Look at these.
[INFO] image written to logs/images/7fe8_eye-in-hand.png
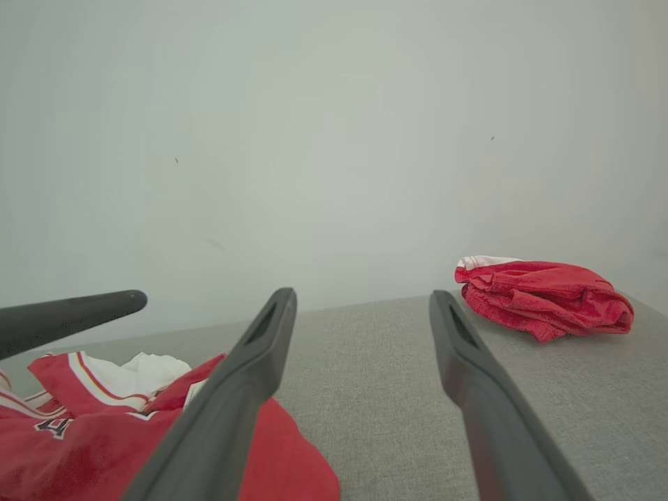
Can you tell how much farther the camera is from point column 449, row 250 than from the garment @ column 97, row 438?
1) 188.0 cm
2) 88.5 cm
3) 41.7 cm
3
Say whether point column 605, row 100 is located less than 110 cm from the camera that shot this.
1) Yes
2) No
1
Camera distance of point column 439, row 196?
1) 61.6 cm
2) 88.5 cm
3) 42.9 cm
1
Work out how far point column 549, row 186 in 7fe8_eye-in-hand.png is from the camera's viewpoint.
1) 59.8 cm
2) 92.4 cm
1
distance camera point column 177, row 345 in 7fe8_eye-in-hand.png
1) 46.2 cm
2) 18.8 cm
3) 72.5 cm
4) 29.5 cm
1
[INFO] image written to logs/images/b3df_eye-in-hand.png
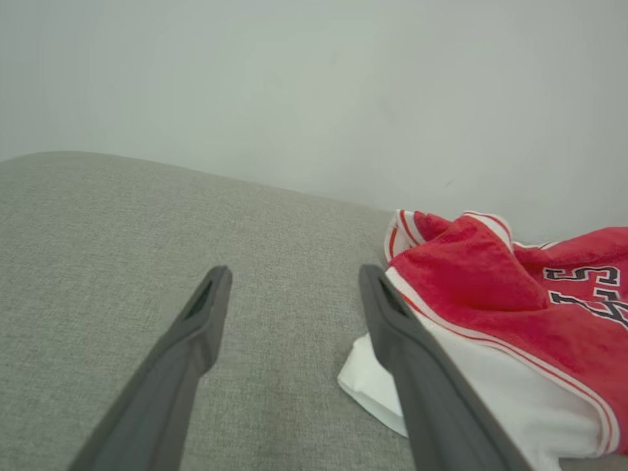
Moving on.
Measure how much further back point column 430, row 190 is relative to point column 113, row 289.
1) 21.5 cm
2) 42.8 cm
2
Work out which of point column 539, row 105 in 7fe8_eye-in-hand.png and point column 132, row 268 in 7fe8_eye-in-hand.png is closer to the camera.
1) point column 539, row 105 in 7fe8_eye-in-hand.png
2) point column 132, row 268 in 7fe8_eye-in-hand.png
1
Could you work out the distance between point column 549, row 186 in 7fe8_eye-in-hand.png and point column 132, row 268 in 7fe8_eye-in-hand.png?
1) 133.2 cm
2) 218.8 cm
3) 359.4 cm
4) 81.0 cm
4
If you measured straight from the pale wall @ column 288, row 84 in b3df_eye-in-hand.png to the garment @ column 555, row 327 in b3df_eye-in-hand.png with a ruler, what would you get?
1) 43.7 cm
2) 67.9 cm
1
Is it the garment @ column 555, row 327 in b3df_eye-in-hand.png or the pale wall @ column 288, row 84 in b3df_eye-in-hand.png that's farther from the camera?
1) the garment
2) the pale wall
2
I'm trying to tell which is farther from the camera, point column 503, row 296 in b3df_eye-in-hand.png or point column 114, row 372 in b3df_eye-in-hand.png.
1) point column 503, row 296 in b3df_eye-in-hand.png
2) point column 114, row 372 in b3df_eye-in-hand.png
1
